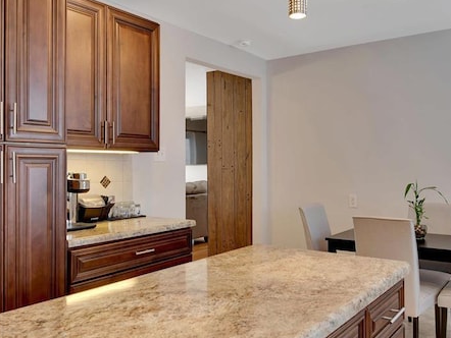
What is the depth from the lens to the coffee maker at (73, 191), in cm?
255.5
